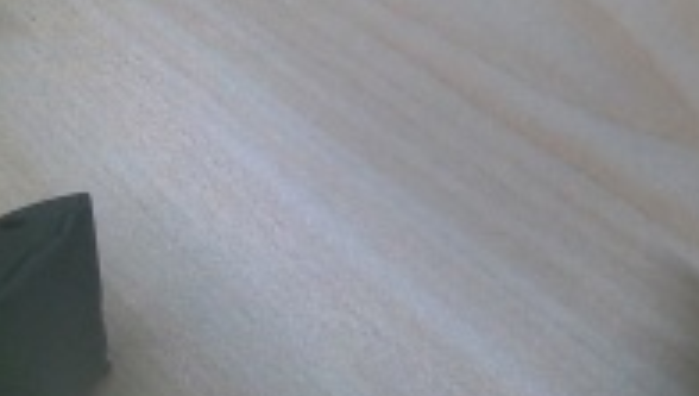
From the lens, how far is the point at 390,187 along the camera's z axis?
11.5cm

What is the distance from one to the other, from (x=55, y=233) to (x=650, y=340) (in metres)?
0.08

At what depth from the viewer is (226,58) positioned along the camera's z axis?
0.13 m

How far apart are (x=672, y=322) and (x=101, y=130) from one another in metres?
0.09

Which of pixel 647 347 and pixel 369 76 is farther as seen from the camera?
pixel 369 76

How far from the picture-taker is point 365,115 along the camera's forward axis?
0.12 metres

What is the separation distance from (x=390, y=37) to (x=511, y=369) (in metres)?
0.06

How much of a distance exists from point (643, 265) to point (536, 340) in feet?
0.06

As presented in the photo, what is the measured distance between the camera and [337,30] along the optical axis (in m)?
0.13

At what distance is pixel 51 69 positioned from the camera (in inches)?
4.95

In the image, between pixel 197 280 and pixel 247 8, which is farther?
pixel 247 8

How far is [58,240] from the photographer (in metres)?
0.08

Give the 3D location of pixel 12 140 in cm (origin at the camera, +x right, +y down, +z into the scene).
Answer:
(-5.2, -0.9, 11.9)

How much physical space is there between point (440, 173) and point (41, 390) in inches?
2.53

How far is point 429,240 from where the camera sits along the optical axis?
0.11 metres

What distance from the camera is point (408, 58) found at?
12.6 cm

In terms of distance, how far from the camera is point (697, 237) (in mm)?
111

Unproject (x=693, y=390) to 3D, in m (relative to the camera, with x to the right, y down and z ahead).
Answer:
(0.045, 0.025, 0.101)

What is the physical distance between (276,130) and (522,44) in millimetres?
43

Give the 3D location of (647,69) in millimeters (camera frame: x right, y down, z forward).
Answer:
(48, -21, 125)
